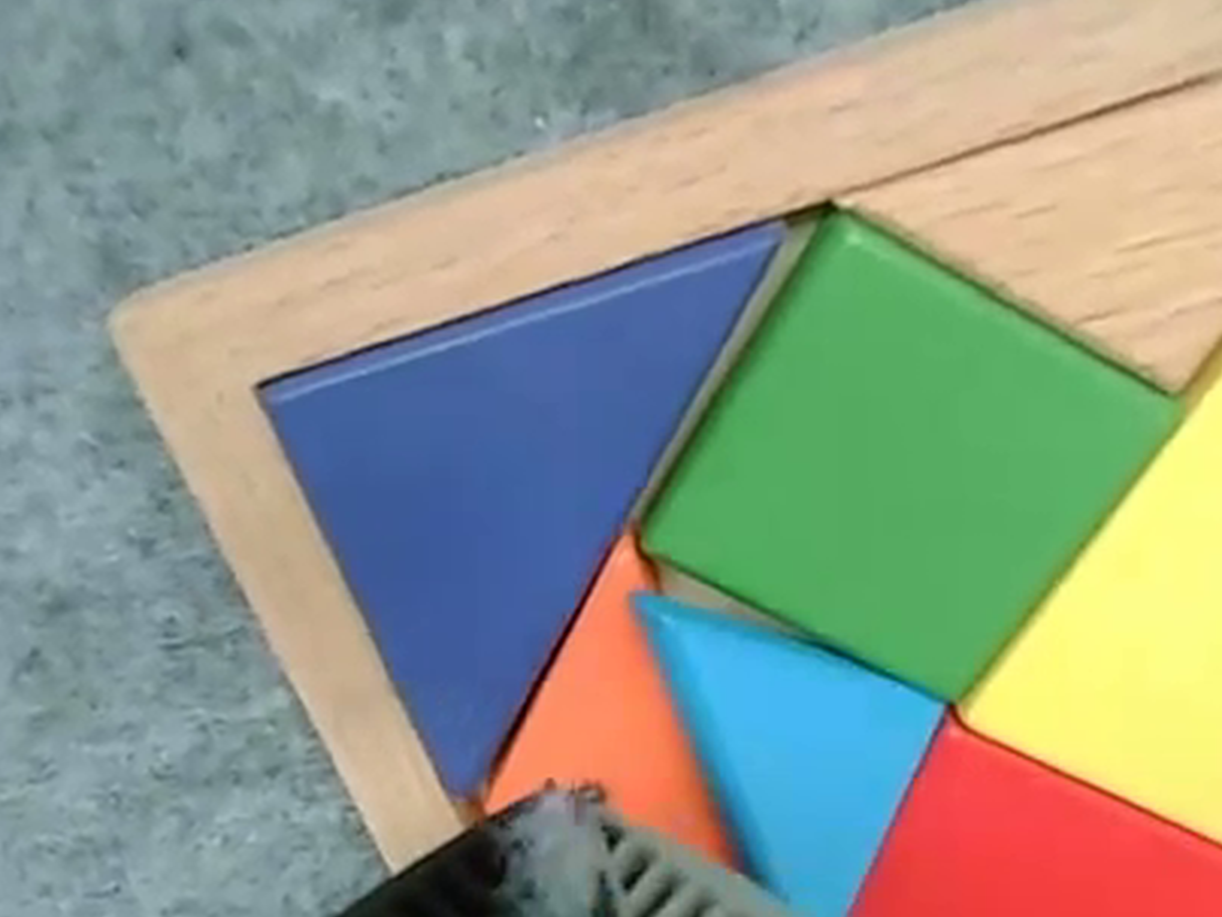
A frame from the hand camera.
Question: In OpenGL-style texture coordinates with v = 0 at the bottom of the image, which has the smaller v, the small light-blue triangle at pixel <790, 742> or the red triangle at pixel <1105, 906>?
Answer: the red triangle

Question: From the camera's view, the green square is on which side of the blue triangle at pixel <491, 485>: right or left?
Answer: right

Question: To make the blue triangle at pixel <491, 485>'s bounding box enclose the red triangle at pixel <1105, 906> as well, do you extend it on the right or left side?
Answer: right

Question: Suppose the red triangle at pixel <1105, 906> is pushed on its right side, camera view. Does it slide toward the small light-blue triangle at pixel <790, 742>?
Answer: yes

